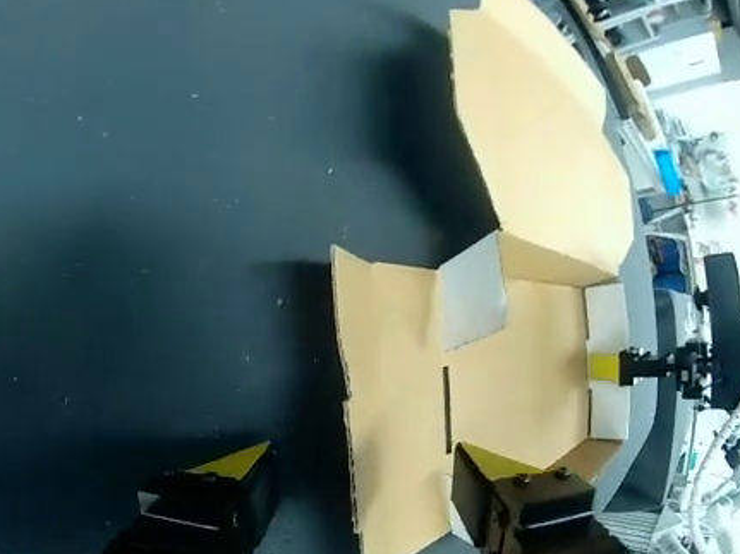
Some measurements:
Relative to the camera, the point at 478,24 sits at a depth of 15 centimeters.
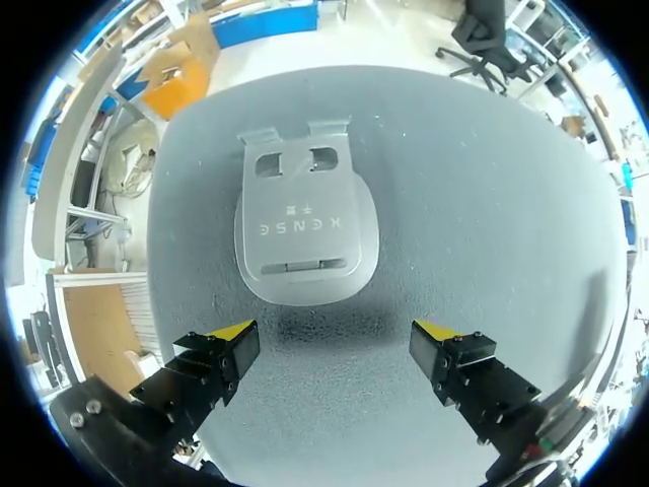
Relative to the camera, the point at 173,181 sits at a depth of 12 centimeters.
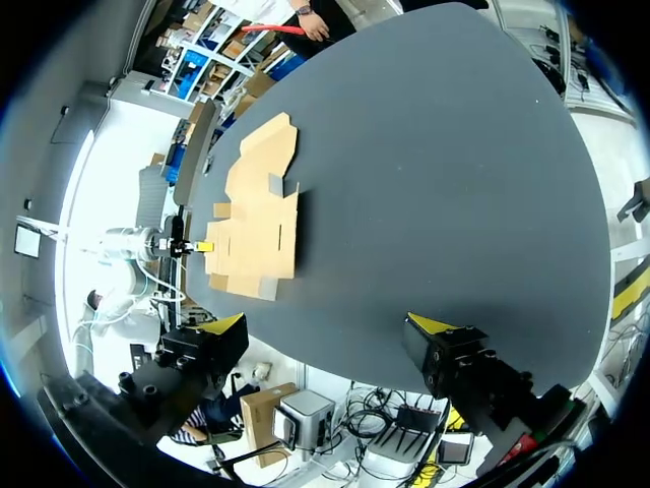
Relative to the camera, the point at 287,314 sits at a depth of 32 centimeters.
